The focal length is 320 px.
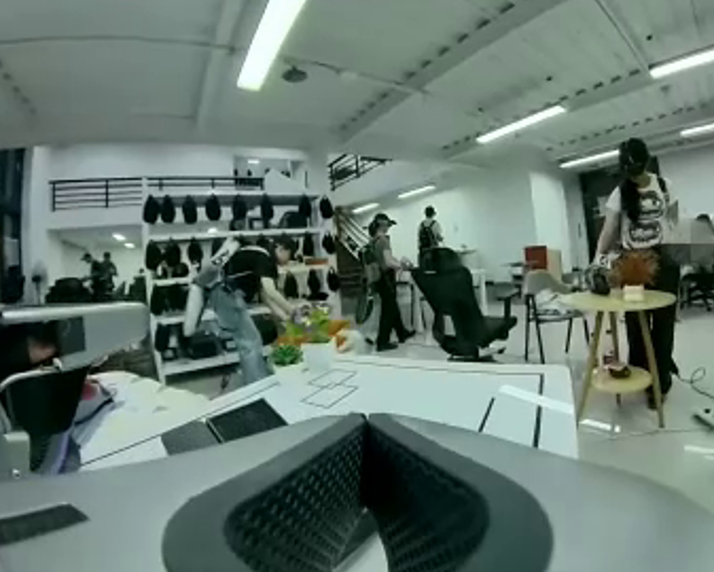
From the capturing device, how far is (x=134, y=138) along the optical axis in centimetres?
320.2

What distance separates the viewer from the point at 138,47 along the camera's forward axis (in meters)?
1.990

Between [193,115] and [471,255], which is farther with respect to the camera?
[471,255]

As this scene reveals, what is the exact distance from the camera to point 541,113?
121.14 inches

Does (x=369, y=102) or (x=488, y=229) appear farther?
(x=488, y=229)

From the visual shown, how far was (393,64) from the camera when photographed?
2.748 m

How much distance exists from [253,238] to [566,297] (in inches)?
117.46

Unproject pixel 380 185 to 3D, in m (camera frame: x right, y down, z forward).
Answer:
(0.407, -1.787, 5.517)

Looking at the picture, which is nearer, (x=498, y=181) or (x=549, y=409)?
(x=549, y=409)

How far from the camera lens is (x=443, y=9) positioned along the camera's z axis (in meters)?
1.964

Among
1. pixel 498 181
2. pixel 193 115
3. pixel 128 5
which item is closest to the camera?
pixel 128 5

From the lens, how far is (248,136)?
3.802m

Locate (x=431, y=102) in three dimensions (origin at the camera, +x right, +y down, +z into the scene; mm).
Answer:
(912, -2270, 3546)

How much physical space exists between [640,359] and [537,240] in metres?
3.246

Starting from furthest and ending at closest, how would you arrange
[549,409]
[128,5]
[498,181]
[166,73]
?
[498,181], [166,73], [128,5], [549,409]

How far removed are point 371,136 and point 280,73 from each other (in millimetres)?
1994

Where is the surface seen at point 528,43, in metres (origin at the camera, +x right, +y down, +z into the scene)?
(1.625, -2.288, 2.322)

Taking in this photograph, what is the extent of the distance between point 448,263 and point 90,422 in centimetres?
202.5

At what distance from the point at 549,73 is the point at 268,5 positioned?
10.218ft

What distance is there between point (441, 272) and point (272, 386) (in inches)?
65.23

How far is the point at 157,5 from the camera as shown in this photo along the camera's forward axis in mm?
1585

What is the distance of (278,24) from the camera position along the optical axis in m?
1.635

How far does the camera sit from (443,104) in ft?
11.750
